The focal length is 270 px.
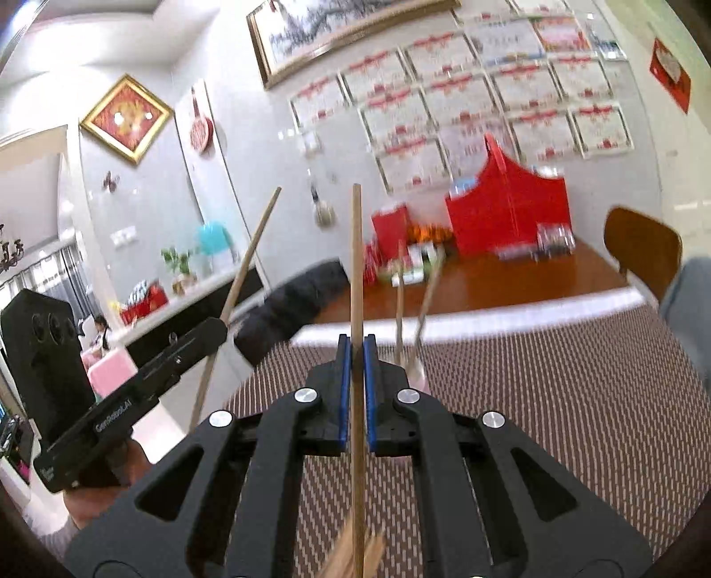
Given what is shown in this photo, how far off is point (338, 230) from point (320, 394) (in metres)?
1.180

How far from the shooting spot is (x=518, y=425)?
254 millimetres

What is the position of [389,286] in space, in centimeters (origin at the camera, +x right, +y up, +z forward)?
(10.0, -3.8, 83.4)

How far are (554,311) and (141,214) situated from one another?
1.784 meters

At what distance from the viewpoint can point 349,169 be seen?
1.096 metres

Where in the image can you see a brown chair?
(642, 249)

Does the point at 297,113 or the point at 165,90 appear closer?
the point at 297,113

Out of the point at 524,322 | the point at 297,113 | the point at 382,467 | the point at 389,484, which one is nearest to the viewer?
the point at 389,484

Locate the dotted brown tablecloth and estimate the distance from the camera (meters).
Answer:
(556, 400), 0.255 meters

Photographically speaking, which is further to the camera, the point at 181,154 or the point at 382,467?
the point at 181,154

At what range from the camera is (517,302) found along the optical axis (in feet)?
1.652

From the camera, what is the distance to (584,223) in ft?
2.547

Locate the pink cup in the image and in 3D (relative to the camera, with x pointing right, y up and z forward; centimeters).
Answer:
[416,371], at (6.4, -10.5, 27.9)

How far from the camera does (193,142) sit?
1.276 m

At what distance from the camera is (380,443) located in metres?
0.060

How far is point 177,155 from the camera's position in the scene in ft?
4.508

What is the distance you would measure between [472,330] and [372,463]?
0.309 metres

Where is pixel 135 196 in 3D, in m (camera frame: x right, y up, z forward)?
(-1.236, 0.436, 1.120)

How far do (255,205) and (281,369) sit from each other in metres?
1.059

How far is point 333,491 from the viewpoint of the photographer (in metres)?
0.254
